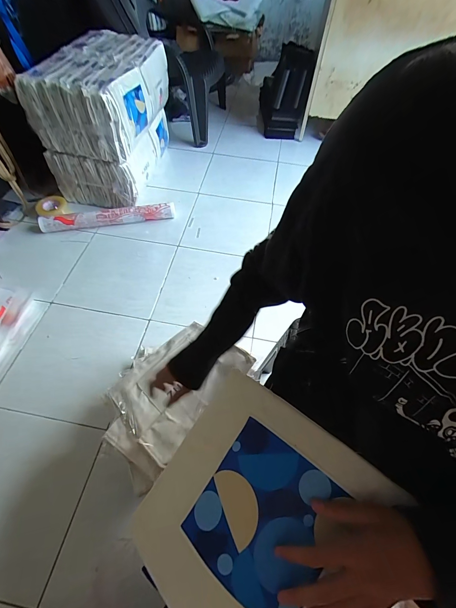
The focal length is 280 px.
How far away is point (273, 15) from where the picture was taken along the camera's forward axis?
2.006 meters

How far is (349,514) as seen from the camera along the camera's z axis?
11.50 inches

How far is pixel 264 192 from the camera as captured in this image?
152.0 cm

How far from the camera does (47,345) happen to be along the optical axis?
3.341 ft

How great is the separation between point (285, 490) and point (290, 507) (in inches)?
0.68

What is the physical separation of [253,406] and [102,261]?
1095 millimetres

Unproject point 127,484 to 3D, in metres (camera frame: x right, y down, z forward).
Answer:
(-0.280, 0.501, 0.779)

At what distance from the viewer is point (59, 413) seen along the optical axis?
0.894 meters

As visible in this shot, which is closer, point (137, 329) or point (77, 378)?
point (77, 378)

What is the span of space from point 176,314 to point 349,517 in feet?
2.950

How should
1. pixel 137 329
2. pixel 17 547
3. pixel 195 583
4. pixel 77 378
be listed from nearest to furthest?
pixel 195 583 → pixel 17 547 → pixel 77 378 → pixel 137 329

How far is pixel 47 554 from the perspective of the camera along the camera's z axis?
70.1cm

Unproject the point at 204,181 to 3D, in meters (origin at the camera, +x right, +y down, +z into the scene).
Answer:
(-0.127, -0.663, 1.553)

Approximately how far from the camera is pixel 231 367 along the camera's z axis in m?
0.633

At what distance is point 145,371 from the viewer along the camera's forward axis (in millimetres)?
709

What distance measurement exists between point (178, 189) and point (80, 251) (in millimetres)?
605

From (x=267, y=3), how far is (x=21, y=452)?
9.304 ft

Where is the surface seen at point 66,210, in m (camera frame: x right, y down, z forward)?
(-0.777, -0.449, 1.371)

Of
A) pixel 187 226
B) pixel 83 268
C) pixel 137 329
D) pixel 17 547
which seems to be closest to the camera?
pixel 17 547

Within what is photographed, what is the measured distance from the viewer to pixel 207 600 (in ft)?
0.968

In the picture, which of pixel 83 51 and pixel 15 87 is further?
pixel 83 51

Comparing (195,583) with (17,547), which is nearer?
(195,583)

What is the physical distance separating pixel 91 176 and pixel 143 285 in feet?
1.900
